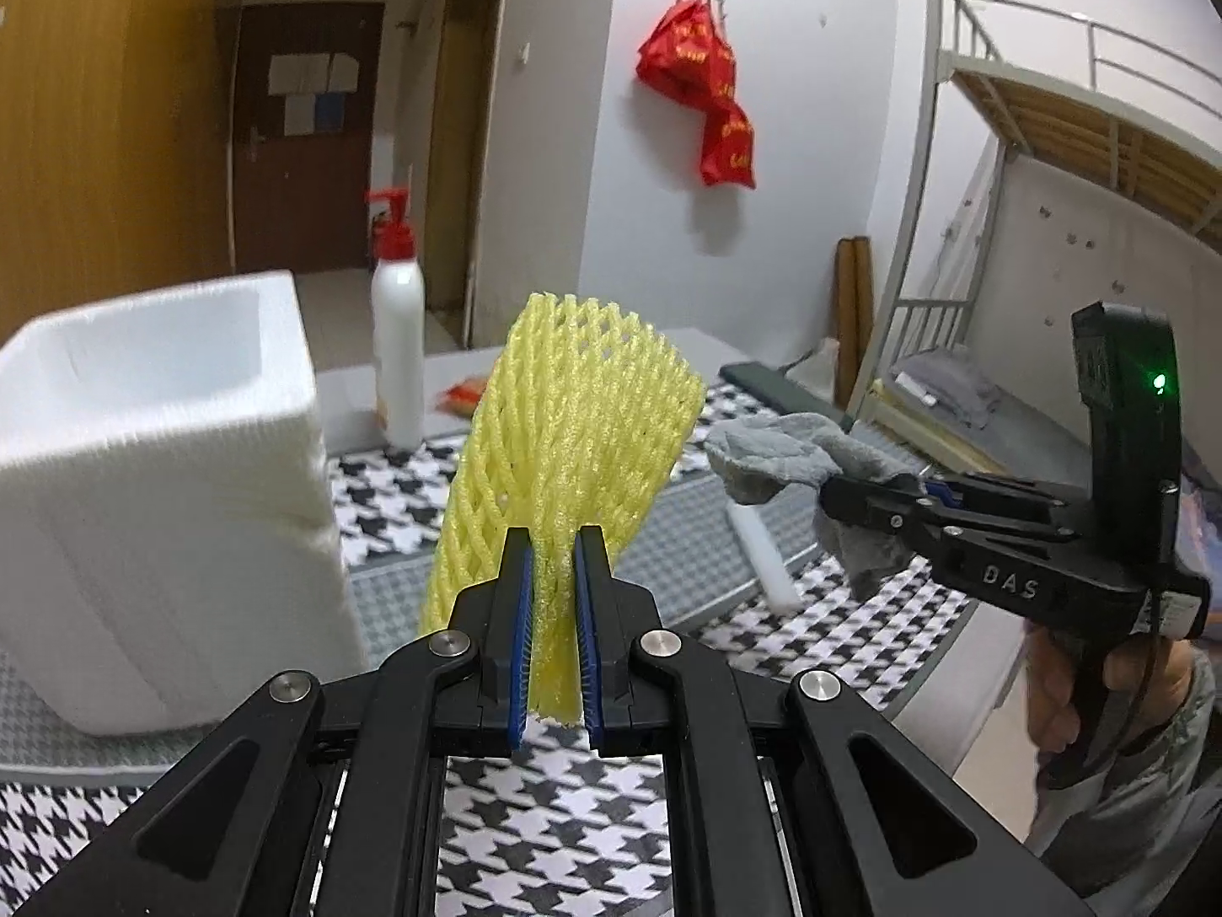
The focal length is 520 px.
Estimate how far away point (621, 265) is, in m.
1.531
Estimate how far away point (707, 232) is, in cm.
162.3
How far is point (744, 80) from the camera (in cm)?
139.4
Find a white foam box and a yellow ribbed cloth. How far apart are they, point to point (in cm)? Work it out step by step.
White foam box: at (124, 496), depth ≈ 11.7 cm
Yellow ribbed cloth: at (587, 412), depth ≈ 13.5 cm
Gap in the image plane ≈ 14.3 cm
Depth gap = 13.5 − 11.7 = 1.8 cm
Distance = √(gap in the image plane² + depth gap²) = √(14.3² + 1.8²) = 14.4 cm
